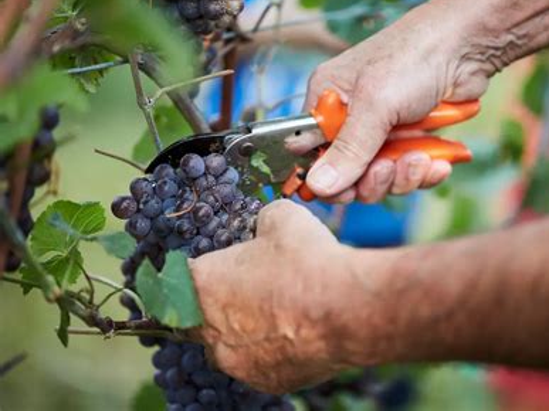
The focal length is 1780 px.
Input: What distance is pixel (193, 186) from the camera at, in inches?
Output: about 40.1 inches
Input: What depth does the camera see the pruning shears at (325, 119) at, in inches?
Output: about 45.0 inches
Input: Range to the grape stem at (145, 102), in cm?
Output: about 104.1 centimetres
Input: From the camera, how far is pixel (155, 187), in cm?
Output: about 101.5 centimetres
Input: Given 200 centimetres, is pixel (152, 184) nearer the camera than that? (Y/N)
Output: Y
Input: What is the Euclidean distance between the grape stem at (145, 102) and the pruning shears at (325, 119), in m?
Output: about 0.146 metres
